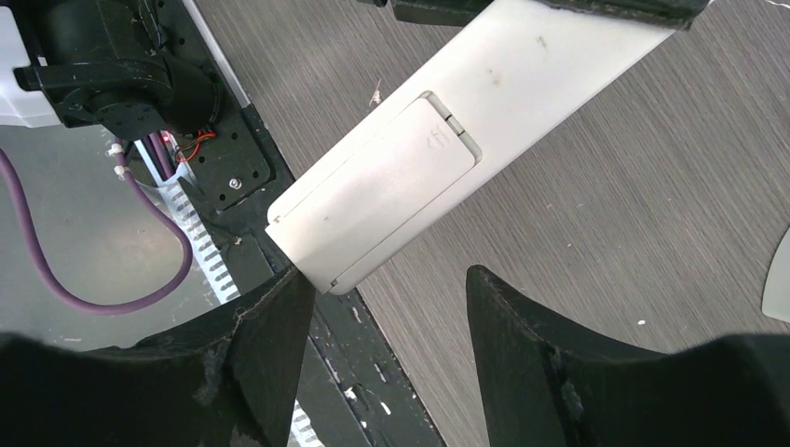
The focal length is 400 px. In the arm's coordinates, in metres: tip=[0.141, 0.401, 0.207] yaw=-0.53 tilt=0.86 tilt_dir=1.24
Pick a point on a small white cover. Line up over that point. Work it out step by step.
Small white cover: at (374, 191)
Going straight down, the gripper lands at: (389, 270)
Gap right in the picture ≈ 0.004 m
Gap up in the picture ≈ 0.028 m
Picture right, in the arm's axes = (cos(yaw), sin(yaw)) = (cos(-0.53), sin(-0.53)) = (0.863, -0.506)
Picture up, in the arm's axes = (-sin(yaw), cos(yaw)) = (0.506, 0.863)
Move = gap right × picture right + gap up × picture up = 0.004 × (0.863, -0.506) + 0.028 × (0.506, 0.863) = (0.018, 0.022) m
Goal = tip + move = (0.141, 0.401) + (0.018, 0.022) = (0.159, 0.423) m
Length of the move = √(0.018² + 0.022²) = 0.028 m
Lined up before the move (within 0.02 m)? 0.028 ≥ 0.02, so no
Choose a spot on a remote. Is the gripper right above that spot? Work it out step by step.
Remote: at (447, 140)
Going straight down, the gripper lands at: (389, 270)
Gap right in the picture ≈ 0.025 m
Gap up in the picture ≈ 0.042 m
Picture right, in the arm's axes = (cos(yaw), sin(yaw)) = (cos(-0.53), sin(-0.53)) = (0.863, -0.506)
Picture up, in the arm's axes = (-sin(yaw), cos(yaw)) = (0.506, 0.863)
Move = gap right × picture right + gap up × picture up = 0.025 × (0.863, -0.506) + 0.042 × (0.506, 0.863) = (0.043, 0.024) m
Goal = tip + move = (0.141, 0.401) + (0.043, 0.024) = (0.184, 0.425) m
Length of the move = √(0.043² + 0.024²) = 0.049 m
Lined up (within 0.02 m)? 0.049 ≥ 0.02, so no
